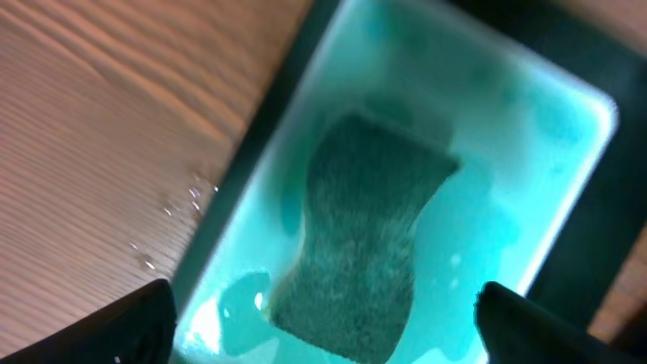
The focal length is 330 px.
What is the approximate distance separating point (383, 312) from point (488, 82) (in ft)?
0.448

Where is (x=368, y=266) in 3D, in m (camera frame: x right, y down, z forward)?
(0.020, 0.040, 0.159)

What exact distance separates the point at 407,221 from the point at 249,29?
0.131 m

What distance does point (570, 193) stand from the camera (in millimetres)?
190

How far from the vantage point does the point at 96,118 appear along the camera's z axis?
0.572ft

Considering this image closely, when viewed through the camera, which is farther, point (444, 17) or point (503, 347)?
point (444, 17)

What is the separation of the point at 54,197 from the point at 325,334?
0.530ft

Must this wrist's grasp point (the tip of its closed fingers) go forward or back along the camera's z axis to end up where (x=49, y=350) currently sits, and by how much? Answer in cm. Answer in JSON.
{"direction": "back", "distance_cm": 3.8}

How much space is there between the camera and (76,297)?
0.180 metres

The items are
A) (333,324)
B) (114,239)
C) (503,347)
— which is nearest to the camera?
(503,347)

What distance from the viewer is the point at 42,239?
0.177 m

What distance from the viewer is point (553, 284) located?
193 mm

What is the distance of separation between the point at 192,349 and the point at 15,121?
15.5cm

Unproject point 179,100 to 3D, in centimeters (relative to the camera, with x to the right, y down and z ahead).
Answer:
(-7.9, -4.4, 17.6)

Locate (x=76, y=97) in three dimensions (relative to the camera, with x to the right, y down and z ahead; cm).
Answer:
(-13.3, -4.5, 17.3)

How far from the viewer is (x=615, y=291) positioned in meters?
0.201

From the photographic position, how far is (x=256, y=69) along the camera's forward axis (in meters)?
0.177

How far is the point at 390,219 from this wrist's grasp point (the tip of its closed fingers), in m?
0.073

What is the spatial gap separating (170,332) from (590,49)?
0.246m

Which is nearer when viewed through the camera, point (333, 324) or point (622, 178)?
point (333, 324)

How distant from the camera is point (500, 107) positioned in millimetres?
184

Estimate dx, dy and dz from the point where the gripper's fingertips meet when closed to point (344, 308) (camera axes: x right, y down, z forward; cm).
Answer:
(1.0, 2.7, 6.3)

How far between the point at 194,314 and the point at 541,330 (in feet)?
0.556

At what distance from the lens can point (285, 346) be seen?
18.7cm

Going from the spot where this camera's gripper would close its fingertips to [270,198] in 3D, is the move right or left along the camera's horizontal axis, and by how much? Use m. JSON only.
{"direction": "left", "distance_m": 0.030}

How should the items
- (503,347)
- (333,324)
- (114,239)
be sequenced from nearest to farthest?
(503,347) → (333,324) → (114,239)
